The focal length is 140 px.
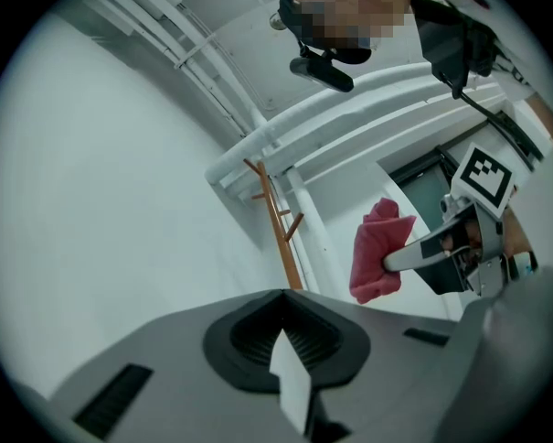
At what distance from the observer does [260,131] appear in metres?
0.777

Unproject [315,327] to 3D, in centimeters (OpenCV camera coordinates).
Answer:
(2.2, 6.1, 6.6)

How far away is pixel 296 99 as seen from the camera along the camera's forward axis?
1586mm

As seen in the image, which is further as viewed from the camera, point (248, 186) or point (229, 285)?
point (248, 186)

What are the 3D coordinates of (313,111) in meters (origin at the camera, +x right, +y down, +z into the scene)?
(0.223, -0.688, 0.713)

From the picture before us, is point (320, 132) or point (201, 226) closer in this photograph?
point (201, 226)

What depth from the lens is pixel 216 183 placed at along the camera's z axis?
2.950 feet

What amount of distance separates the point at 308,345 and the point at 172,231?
59.2cm

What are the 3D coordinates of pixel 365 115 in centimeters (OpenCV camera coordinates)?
(62.6, -76.0, 74.1)

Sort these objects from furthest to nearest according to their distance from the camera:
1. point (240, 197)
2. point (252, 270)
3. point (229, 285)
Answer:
point (240, 197) > point (252, 270) > point (229, 285)

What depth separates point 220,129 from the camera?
1.403 meters

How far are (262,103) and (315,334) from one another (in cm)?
232.1

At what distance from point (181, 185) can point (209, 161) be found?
16.57 inches

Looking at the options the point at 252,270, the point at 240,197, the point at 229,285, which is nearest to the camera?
the point at 229,285

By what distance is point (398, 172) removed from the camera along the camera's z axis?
0.943 metres

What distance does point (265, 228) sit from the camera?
1131 mm

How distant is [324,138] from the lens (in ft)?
2.768

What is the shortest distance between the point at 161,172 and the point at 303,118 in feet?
2.797

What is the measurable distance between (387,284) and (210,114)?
6.694ft

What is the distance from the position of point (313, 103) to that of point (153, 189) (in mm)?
968

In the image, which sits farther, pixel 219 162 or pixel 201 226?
pixel 219 162

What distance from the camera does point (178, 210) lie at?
541mm

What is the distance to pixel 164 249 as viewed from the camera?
1.342ft
